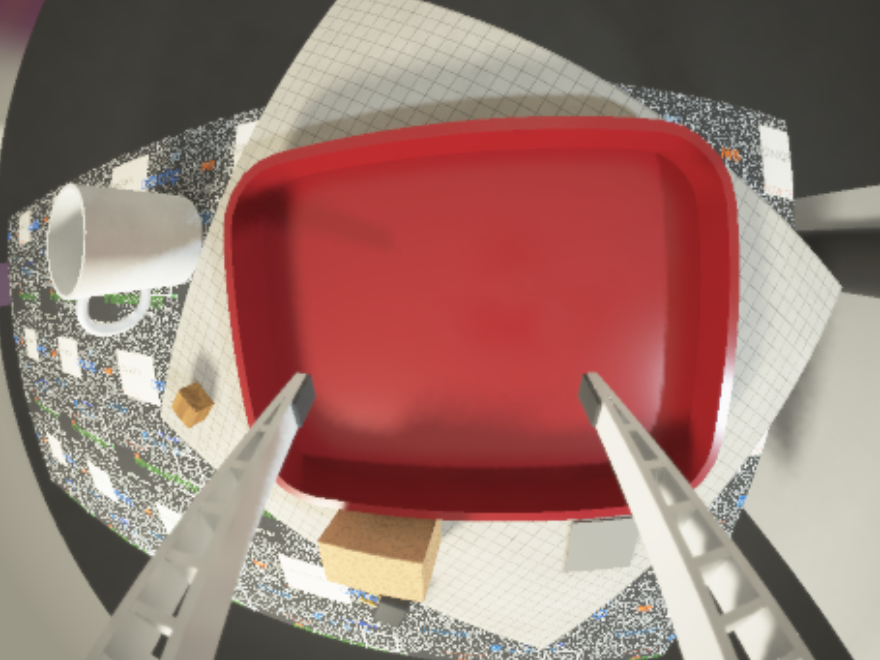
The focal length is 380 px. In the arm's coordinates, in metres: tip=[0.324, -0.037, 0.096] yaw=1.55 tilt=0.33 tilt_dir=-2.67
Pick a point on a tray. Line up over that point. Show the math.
Tray: pixel (486, 310)
Spot straight below the gripper: (474, 329)
Offset right in the picture ~ 0.007 m
Offset up in the picture ~ 0.012 m
Picture right, in the arm's axes = (cos(yaw), sin(yaw)) = (cos(1.55), sin(1.55)) = (0.021, 1.000)
Picture up, in the arm's axes = (-sin(yaw), cos(yaw)) = (-1.000, 0.021)
Move = offset right * picture right + offset up * picture up = 0.007 * (0.021, 1.000) + 0.012 * (-1.000, 0.021) = (-0.012, 0.007) m
Goal = tip + move = (0.324, -0.037) + (-0.012, 0.007) = (0.312, -0.030) m
Length of the move = sqrt((-0.012)**2 + 0.007**2) = 0.014 m
Already lined up (within 0.02 m)? 0.014 < 0.02, so yes
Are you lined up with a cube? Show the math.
Cube: pixel (192, 405)
Spot straight below the gripper: (474, 329)
Offset right in the picture ~ -0.226 m
Offset up in the picture ~ -0.068 m
Picture right, in the arm's axes = (cos(yaw), sin(yaw)) = (cos(1.55), sin(1.55)) = (0.021, 1.000)
Picture up, in the arm's axes = (-sin(yaw), cos(yaw)) = (-1.000, 0.021)
Move = offset right * picture right + offset up * picture up = -0.226 * (0.021, 1.000) + (-0.068) * (-1.000, 0.021) = (0.063, -0.227) m
Goal = tip + move = (0.324, -0.037) + (0.063, -0.227) = (0.387, -0.264) m
Length of the move = sqrt(0.063**2 + (-0.227)**2) = 0.236 m
Lined up (within 0.02 m)? 0.236 >= 0.02, so no
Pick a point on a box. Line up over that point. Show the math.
Box: pixel (381, 552)
Spot straight below the gripper: (474, 329)
Offset right in the picture ~ -0.048 m
Offset up in the picture ~ -0.130 m
Picture right, in the arm's axes = (cos(yaw), sin(yaw)) = (cos(1.55), sin(1.55)) = (0.021, 1.000)
Picture up, in the arm's axes = (-sin(yaw), cos(yaw)) = (-1.000, 0.021)
Move = offset right * picture right + offset up * picture up = -0.048 * (0.021, 1.000) + (-0.130) * (-1.000, 0.021) = (0.129, -0.051) m
Goal = tip + move = (0.324, -0.037) + (0.129, -0.051) = (0.453, -0.088) m
Length of the move = sqrt(0.129**2 + (-0.051)**2) = 0.139 m
Already lined up (within 0.02 m)? 0.139 >= 0.02, so no
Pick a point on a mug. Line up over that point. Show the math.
Mug: pixel (118, 246)
Spot straight below the gripper: (474, 329)
Offset right in the picture ~ -0.220 m
Offset up in the picture ~ 0.060 m
Picture right, in the arm's axes = (cos(yaw), sin(yaw)) = (cos(1.55), sin(1.55)) = (0.021, 1.000)
Picture up, in the arm's axes = (-sin(yaw), cos(yaw)) = (-1.000, 0.021)
Move = offset right * picture right + offset up * picture up = -0.220 * (0.021, 1.000) + 0.060 * (-1.000, 0.021) = (-0.065, -0.219) m
Goal = tip + move = (0.324, -0.037) + (-0.065, -0.219) = (0.259, -0.256) m
Length of the move = sqrt((-0.065)**2 + (-0.219)**2) = 0.228 m
Already lined up (within 0.02 m)? 0.228 >= 0.02, so no
